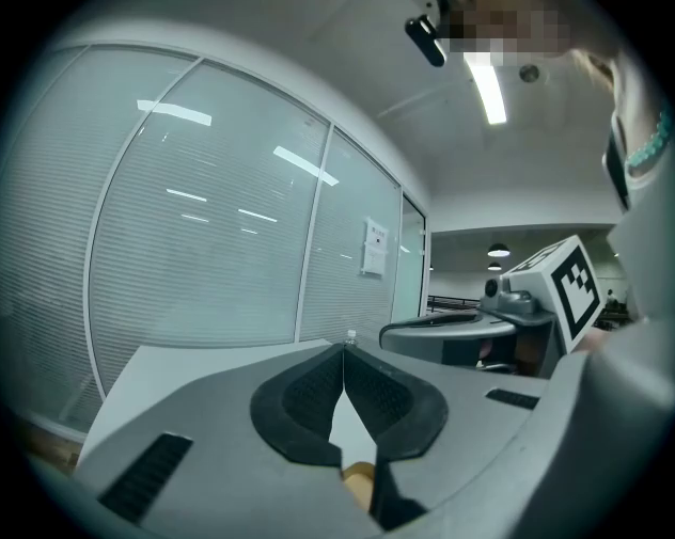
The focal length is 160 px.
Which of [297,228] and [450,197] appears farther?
[450,197]

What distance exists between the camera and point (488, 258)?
3.943 meters

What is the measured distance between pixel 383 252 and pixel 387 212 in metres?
0.423

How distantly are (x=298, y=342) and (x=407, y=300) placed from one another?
4.989 ft

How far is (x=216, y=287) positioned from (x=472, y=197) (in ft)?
10.376

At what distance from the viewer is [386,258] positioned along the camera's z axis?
1534 mm

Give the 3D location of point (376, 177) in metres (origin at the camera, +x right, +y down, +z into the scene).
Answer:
(0.386, -0.914, 1.446)

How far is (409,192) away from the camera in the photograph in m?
1.917

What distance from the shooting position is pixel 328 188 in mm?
1056

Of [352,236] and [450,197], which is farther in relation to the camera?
[450,197]

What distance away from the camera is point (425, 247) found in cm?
237.9

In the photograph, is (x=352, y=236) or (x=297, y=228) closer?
(x=297, y=228)

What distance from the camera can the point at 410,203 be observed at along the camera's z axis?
2.054 meters

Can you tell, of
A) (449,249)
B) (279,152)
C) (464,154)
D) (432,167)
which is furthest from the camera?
(449,249)

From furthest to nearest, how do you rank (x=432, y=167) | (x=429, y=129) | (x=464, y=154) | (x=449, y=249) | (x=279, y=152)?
(x=449, y=249), (x=432, y=167), (x=464, y=154), (x=429, y=129), (x=279, y=152)

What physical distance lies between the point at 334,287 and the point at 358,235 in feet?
1.538

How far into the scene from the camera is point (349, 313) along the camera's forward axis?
1212 millimetres

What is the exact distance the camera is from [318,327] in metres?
1.019

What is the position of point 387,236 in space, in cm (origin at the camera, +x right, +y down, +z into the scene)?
(49.4, -33.0, 154.4)

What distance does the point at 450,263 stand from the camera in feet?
15.537

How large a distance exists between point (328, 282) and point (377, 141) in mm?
1623

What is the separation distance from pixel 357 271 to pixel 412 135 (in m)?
2.461

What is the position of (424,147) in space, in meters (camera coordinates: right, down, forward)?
(1.472, -2.069, 2.140)
